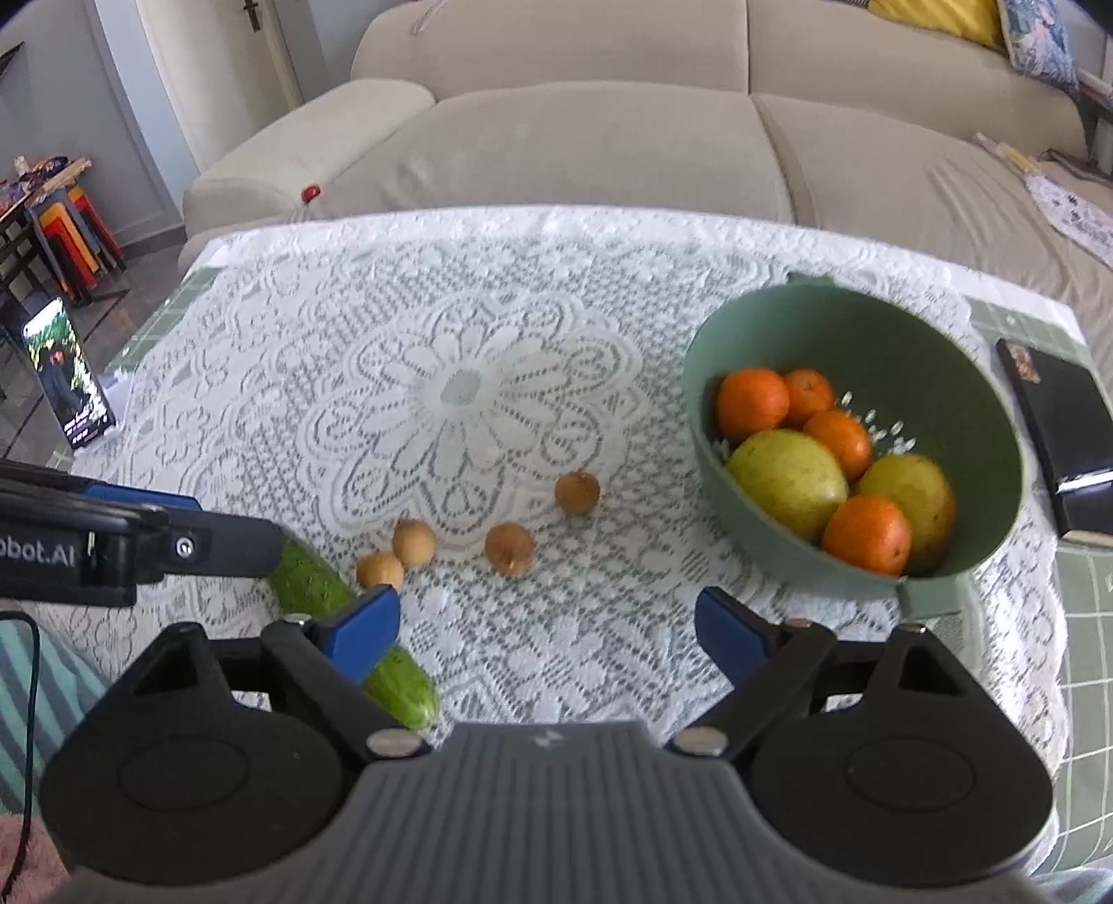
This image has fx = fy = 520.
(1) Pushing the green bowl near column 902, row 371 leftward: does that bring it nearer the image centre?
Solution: yes
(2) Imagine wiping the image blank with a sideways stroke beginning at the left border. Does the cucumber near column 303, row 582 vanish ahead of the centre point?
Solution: yes
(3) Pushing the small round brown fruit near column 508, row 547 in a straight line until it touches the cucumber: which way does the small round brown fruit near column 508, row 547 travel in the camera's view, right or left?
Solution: left
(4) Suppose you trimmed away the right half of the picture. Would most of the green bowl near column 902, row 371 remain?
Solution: no
